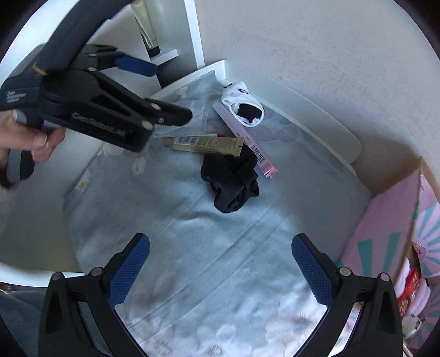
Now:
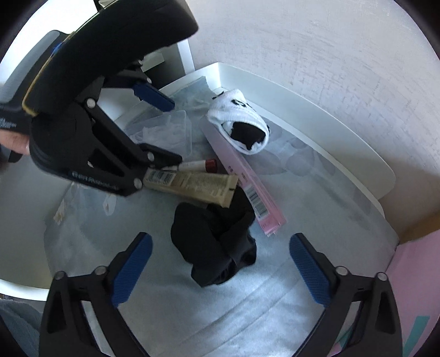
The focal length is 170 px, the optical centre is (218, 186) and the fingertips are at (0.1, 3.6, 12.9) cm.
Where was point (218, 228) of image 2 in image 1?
[233, 168]
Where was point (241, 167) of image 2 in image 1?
[245, 133]
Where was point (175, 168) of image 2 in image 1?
[196, 135]
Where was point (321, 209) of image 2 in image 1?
[302, 164]
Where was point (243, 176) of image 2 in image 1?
[247, 138]
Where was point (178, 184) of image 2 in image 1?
[202, 144]
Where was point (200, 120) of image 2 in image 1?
[214, 103]
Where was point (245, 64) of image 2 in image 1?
[245, 62]
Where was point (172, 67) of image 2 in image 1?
[187, 62]
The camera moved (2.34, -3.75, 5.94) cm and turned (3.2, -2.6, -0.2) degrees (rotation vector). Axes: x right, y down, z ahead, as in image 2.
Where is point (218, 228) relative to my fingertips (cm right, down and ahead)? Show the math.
Same point in image 1: (233, 168)
Lens distortion: small
Without the rotation = (233, 168) rotated by (-3.2, 2.6, 0.2) degrees = (241, 178)
Shift in y = 178 - 228 = -50 px
Pixels from centre = 178 - 186 = -8 px
Depth = (focal length * move down - pixels from centre * move ahead) / shift = (170 * (-3.75) - (-8) * 5.94) / (-50) = (-637.5 - (-47.52)) / (-50) = -589.98 / (-50) = 11.8 cm
Right of the camera = (x - centre x) * depth / focal length = (218 - 218) * 11.8 / 170 = 0.0 cm
Down from the camera = (y - centre y) * depth / focal length = (228 - 186) * 11.8 / 170 = 2.9 cm
Offset = (right, down, depth) - fingertips = (0.0, 2.9, 11.8) - (0.1, 3.6, 12.9) = (-0.1, -0.7, -1.1) cm
Would the fingertips close on that exact spot? yes
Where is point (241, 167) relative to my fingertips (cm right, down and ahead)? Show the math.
Same point in image 1: (245, 133)
Lens distortion: too large to triangulate
Estimated depth: about 13.8 cm
Right of the camera = (x - centre x) * depth / focal length = (241 - 218) * 13.8 / 170 = 1.9 cm
Down from the camera = (y - centre y) * depth / focal length = (167 - 186) * 13.8 / 170 = -1.5 cm
Offset = (right, down, depth) - fingertips = (1.9, -1.5, 13.8) - (0.1, 3.6, 12.9) = (1.8, -5.1, 0.9) cm
Would the fingertips close on that exact spot? no
